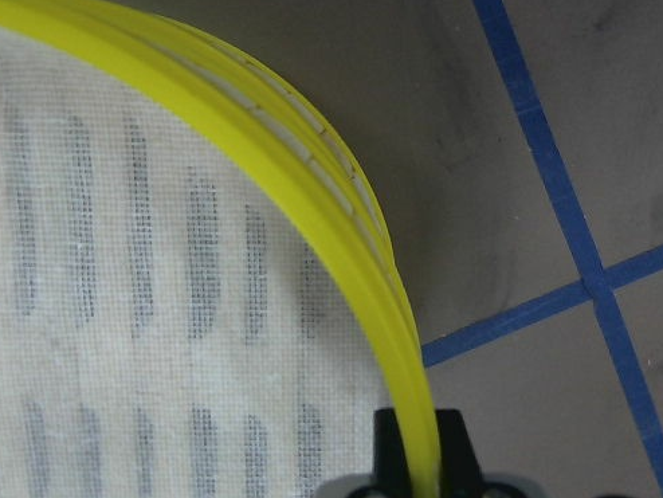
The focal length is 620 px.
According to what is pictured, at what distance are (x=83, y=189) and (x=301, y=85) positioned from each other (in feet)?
0.330

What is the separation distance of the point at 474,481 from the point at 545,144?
151mm

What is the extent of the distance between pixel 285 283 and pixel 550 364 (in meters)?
0.147

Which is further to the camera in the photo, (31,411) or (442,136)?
(442,136)

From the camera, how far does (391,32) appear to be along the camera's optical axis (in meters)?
0.226

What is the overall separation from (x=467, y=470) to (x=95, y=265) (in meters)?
0.104

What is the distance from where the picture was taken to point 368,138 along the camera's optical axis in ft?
0.775

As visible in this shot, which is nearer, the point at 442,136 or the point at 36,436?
the point at 36,436

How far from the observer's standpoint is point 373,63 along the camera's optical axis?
229mm

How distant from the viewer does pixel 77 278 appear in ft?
0.542

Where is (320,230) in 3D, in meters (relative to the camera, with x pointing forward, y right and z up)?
(0.119, -0.002, 0.004)

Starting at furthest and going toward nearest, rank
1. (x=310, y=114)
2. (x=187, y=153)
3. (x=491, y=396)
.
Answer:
(x=491, y=396) → (x=310, y=114) → (x=187, y=153)

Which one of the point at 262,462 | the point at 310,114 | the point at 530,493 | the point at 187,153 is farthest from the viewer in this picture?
the point at 310,114

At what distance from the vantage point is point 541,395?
26.0 centimetres

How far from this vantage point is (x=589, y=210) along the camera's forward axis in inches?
9.42

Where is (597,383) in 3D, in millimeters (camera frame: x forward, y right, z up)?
(258, 112, -57)

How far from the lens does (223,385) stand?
0.168 meters

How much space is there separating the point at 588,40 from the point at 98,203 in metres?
0.180

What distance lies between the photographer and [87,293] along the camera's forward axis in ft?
0.544

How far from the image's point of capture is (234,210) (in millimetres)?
156

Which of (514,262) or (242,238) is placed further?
(514,262)

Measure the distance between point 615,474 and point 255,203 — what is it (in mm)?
213

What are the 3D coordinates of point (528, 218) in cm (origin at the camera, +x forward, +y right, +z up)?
(24.1, 7.8, 1.2)
